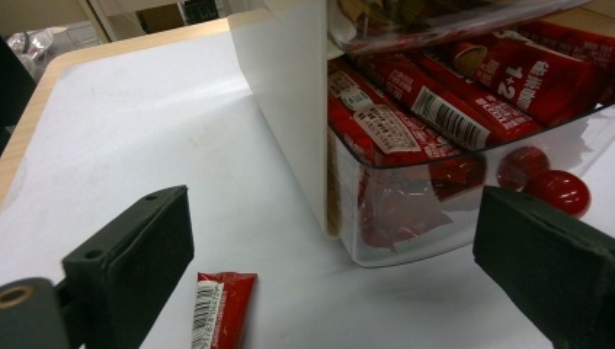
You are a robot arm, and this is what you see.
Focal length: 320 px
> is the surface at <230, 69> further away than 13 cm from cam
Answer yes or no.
yes
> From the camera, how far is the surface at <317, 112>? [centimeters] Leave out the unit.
9.2
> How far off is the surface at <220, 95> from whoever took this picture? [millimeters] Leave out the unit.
252
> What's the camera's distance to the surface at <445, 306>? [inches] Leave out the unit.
5.3
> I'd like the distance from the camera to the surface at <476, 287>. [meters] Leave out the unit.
0.138
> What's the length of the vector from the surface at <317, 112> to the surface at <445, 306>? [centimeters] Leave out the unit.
10.2
